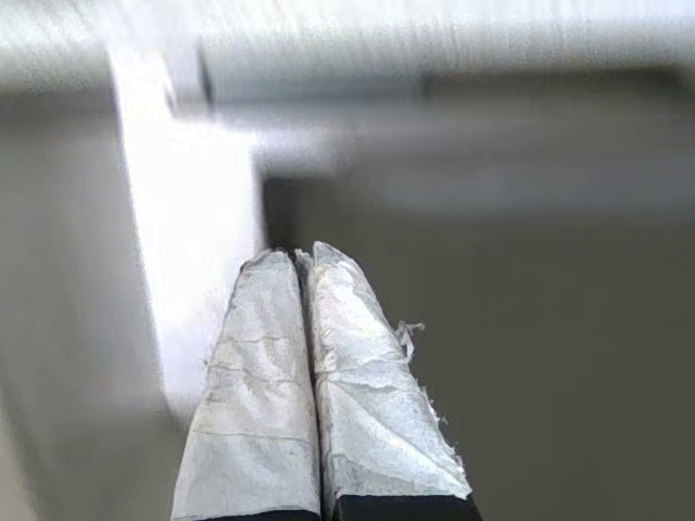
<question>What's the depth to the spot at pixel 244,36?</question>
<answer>approx. 9.6 inches</answer>
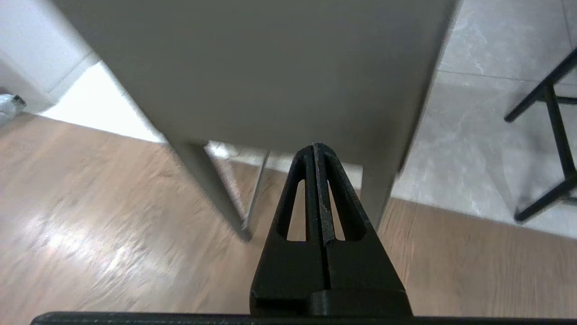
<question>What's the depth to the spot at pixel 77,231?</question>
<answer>approx. 41.1 inches</answer>
